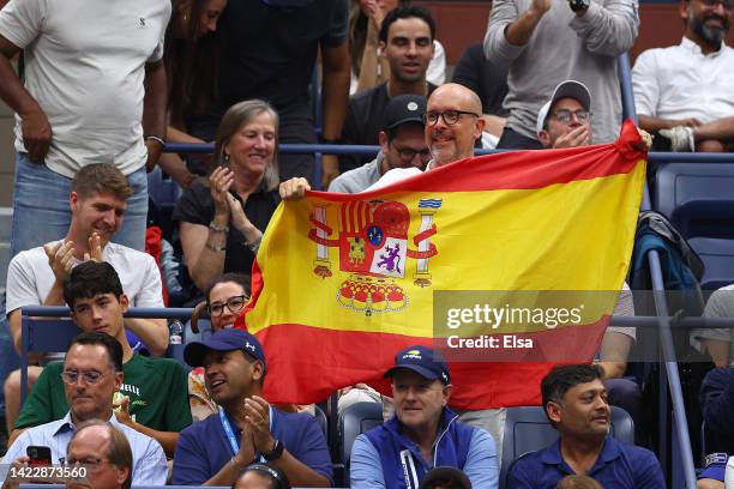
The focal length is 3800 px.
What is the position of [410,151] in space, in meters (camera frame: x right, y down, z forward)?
(0.24, -0.52, 21.14)

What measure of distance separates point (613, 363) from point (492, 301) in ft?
6.07

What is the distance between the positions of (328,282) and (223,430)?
1.37 metres

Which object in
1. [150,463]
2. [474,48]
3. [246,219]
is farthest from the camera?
[474,48]

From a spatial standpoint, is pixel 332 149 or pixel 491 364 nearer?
pixel 491 364

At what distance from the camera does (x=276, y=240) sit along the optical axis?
59.9 feet

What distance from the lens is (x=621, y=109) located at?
23422 mm

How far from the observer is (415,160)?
2111cm

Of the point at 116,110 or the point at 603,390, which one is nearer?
the point at 603,390

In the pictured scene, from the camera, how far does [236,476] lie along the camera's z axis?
16.4 metres

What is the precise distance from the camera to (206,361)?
17.2m

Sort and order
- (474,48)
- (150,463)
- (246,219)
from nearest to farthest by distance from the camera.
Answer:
(150,463) < (246,219) < (474,48)

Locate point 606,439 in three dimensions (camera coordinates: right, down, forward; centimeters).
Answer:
(108, 88, 1720)

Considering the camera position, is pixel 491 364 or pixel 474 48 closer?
pixel 491 364

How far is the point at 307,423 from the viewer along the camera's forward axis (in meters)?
17.1

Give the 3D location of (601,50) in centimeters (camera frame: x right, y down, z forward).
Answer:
(142, -117, 2295)

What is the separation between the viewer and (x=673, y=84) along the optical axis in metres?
24.7

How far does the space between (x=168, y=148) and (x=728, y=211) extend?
3.39 m

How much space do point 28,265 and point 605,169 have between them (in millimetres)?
3194

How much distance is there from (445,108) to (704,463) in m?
2.19

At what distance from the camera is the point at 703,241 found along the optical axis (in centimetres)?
2244

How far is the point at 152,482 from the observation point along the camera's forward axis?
56.0 ft

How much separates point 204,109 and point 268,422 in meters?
7.69
